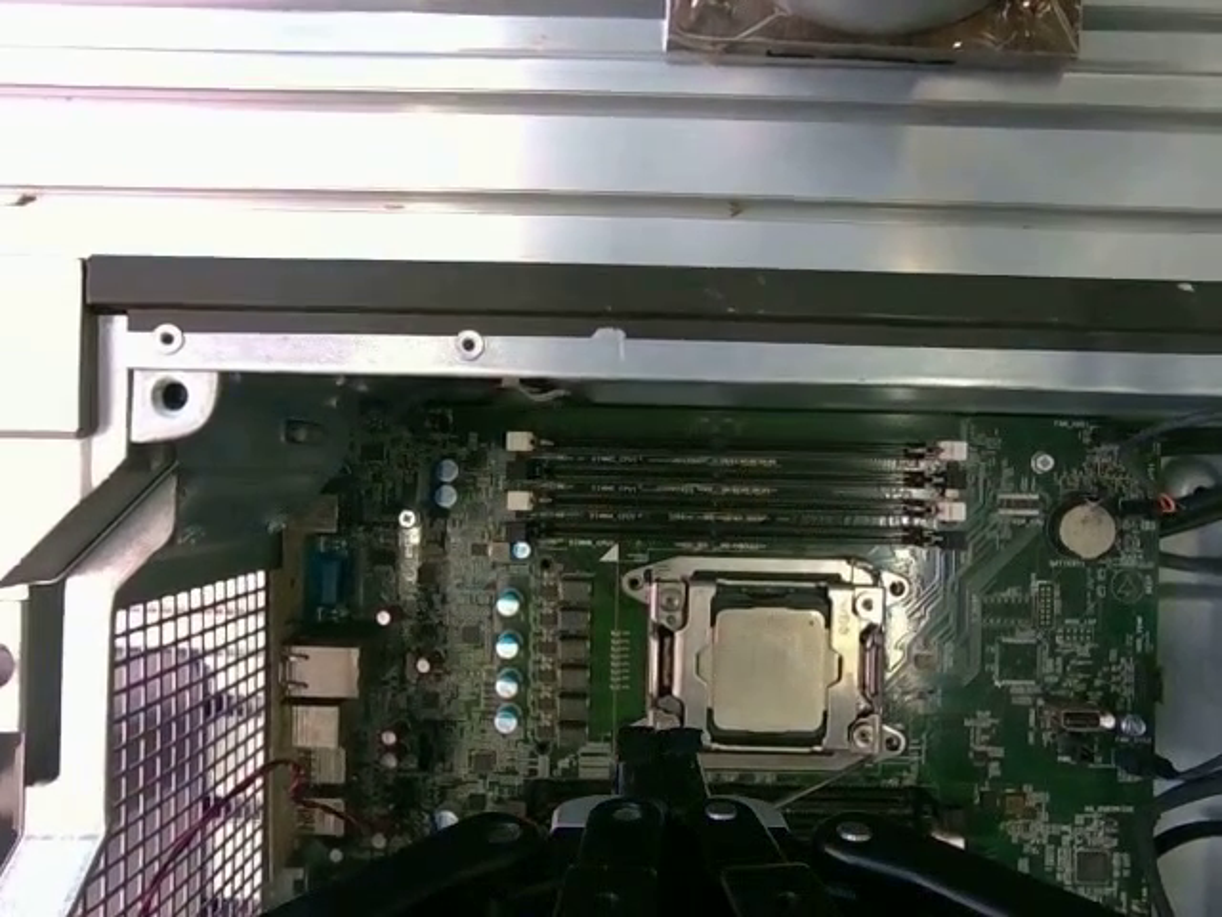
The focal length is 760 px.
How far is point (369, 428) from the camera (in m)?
0.274
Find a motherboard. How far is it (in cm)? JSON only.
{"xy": [892, 610], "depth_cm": 27.2}
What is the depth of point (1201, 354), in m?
0.124
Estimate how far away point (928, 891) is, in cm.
9.6
